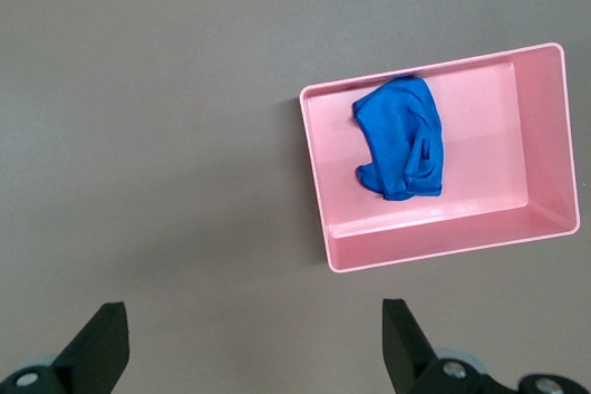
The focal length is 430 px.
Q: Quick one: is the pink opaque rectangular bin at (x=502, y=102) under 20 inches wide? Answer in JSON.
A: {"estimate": true}
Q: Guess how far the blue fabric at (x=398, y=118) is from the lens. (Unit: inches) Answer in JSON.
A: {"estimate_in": 23.5}
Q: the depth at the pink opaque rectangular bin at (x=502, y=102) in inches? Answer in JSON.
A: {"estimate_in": 24.3}
